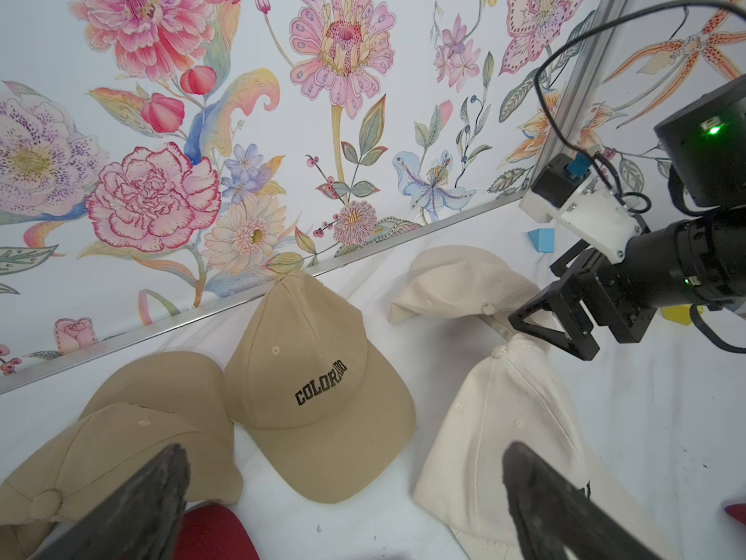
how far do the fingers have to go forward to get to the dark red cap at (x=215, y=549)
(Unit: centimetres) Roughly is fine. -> Approx. 8 cm.
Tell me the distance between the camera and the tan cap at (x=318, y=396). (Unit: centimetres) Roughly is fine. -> Approx. 34 cm.
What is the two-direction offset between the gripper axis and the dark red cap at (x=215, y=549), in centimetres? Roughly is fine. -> 11 cm left; 22 cm down.
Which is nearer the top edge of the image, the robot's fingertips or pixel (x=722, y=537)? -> The robot's fingertips.
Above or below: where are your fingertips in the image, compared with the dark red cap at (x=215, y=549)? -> Above.
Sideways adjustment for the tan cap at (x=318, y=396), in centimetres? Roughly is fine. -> 3 cm left.
